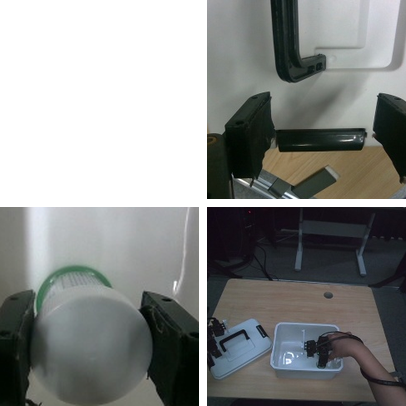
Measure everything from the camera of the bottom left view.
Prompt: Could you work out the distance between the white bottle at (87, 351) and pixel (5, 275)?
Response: Just about 78 mm.

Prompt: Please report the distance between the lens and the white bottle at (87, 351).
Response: Somewhere near 86 mm.

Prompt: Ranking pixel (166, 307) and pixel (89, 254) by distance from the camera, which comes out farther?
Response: Pixel (89, 254) is further away.

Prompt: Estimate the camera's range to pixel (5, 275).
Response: About 141 mm from the camera.

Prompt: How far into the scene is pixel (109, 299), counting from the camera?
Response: About 84 mm.

